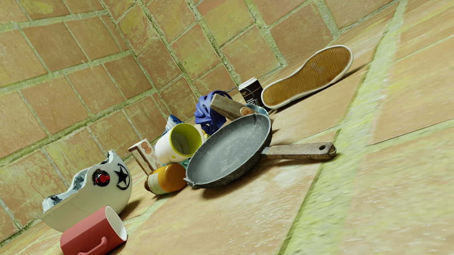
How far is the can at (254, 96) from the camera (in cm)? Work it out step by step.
Endpoints: (249, 79), (268, 111)
Actual size ≈ 12.5 cm
Size in the image = sqrt((268 - 249)^2 + (111 - 79)^2) = 37 px
Focal length ≈ 330 px
Distance from the camera = focal length * actual size / size in the image = 330 * 12.5 / 37 = 111.5 cm
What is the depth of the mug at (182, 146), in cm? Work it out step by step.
Endpoints: (160, 161), (197, 129)
Actual size ≈ 12.1 cm
Size in the image = sqrt((197 - 160)^2 + (161 - 129)^2) = 49 px
Distance from the camera = focal length * actual size / size in the image = 330 * 12.1 / 49 = 81.5 cm
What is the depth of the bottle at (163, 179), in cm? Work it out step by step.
Endpoints: (144, 185), (185, 174)
Actual size ≈ 11.0 cm
Size in the image = sqrt((185 - 144)^2 + (185 - 174)^2) = 42 px
Distance from the camera = focal length * actual size / size in the image = 330 * 11.0 / 42 = 86.4 cm
